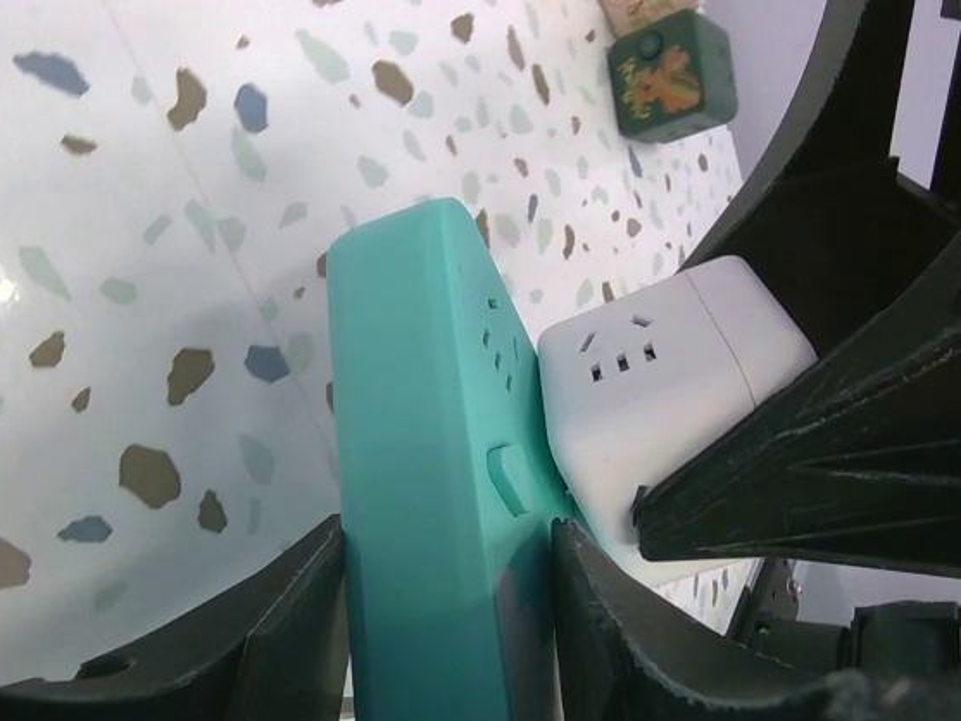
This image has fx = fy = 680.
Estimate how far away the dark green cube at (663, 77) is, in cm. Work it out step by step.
Actual size ≈ 7.2 cm
Edge pixels: (611, 87), (732, 66)
Size in the image = sqrt((732 - 611)^2 + (87 - 66)^2) = 123 px
Depth = focal length * actual size / size in the image = 680 * 7.2 / 123 = 39.8 cm
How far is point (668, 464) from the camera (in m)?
0.142
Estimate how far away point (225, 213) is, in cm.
20.3
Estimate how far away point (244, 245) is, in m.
0.208
